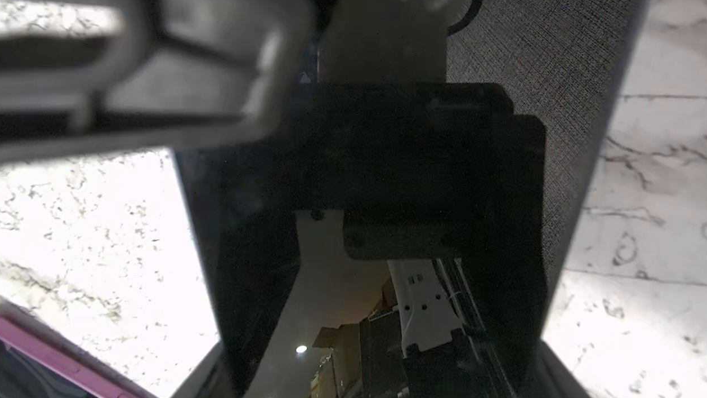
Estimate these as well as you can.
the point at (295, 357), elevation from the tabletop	5.4 centimetres
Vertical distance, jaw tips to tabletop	3.9 centimetres
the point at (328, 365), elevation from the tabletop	5.2 centimetres
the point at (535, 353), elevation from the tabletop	4.4 centimetres
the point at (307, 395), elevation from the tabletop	5.3 centimetres
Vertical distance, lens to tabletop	11.5 centimetres
